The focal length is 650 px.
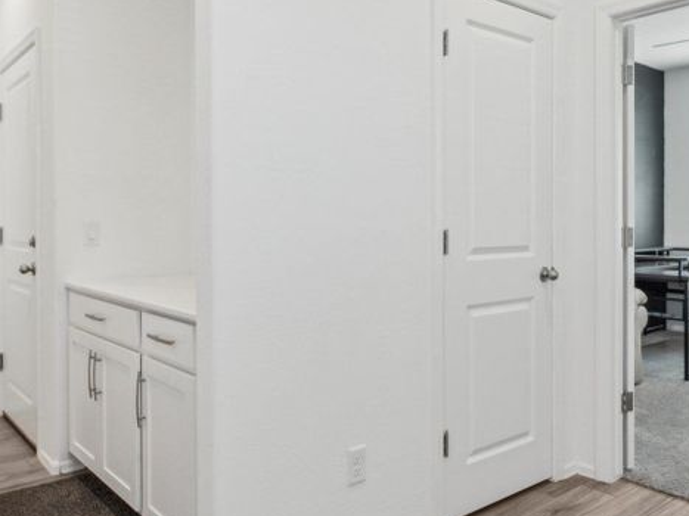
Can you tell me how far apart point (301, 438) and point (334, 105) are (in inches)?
41.8

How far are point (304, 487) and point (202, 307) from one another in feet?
2.18

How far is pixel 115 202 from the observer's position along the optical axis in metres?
3.20

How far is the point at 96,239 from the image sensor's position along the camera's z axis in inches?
124

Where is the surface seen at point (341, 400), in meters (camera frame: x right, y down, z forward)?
(-0.01, 0.46, 2.13)

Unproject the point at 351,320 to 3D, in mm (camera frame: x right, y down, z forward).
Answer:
(22, 204, 2152)

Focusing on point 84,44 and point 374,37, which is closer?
point 374,37

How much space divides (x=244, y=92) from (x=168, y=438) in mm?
1161

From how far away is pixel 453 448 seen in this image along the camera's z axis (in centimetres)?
249

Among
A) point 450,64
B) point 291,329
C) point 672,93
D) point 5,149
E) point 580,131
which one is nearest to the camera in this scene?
point 291,329

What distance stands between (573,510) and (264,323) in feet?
5.14

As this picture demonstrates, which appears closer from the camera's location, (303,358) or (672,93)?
(303,358)

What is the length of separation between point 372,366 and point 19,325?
2282mm

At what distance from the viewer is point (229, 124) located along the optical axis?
1.84 metres

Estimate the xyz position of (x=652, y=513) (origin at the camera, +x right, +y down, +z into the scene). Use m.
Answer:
(1.21, 1.00, 2.63)

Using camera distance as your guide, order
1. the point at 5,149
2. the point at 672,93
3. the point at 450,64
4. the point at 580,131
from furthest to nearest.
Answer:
the point at 672,93, the point at 5,149, the point at 580,131, the point at 450,64

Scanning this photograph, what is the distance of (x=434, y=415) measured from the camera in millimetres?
2412

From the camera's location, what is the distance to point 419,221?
2330 millimetres

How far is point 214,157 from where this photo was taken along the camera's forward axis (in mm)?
1819

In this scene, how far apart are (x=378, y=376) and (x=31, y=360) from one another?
6.73 feet

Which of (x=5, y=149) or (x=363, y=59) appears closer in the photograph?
(x=363, y=59)

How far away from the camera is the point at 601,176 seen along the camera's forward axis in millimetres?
2859

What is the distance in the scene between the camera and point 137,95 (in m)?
3.24
